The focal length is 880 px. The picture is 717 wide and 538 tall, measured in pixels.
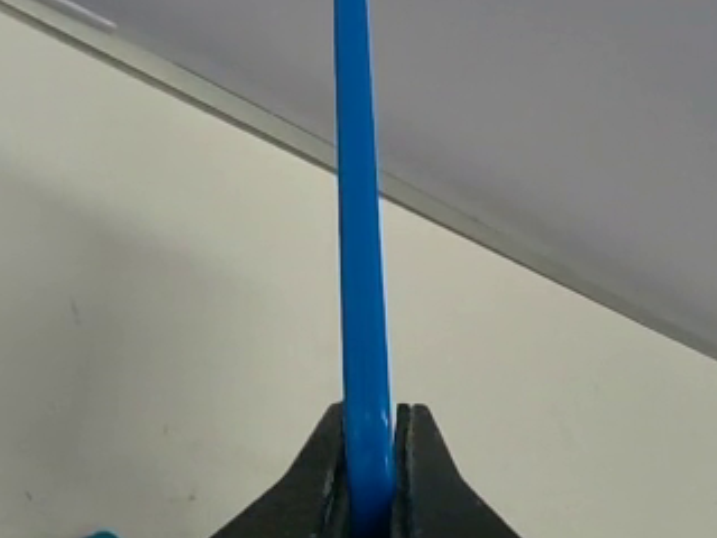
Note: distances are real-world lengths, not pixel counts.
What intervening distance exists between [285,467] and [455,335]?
0.681 feet

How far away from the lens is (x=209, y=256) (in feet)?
2.06

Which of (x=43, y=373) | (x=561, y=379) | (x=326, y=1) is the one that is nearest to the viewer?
(x=43, y=373)

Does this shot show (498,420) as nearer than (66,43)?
No

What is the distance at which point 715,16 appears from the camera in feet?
1.92

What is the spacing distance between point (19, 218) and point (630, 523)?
0.56 m

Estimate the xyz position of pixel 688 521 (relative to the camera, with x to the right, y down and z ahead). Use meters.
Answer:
(0.315, 0.240, 0.807)

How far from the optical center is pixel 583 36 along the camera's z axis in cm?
61.7

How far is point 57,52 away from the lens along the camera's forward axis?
2.053ft

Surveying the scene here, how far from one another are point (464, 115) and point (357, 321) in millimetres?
605

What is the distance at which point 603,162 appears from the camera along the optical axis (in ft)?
2.40

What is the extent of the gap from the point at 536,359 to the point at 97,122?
0.41m

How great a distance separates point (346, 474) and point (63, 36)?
0.60 m

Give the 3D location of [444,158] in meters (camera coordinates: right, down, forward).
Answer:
(0.074, -0.093, 0.751)

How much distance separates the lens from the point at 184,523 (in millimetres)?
538

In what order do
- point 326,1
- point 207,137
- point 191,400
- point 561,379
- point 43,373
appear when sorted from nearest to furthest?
point 43,373, point 191,400, point 326,1, point 207,137, point 561,379

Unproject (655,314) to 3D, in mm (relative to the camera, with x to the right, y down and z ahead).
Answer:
(315, 49, 914)

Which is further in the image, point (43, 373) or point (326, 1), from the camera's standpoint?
point (326, 1)

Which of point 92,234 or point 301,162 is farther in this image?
point 301,162

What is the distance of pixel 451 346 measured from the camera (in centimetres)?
72.4

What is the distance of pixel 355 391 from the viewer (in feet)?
0.38

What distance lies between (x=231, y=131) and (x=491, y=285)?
264 mm

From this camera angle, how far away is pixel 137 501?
0.53m
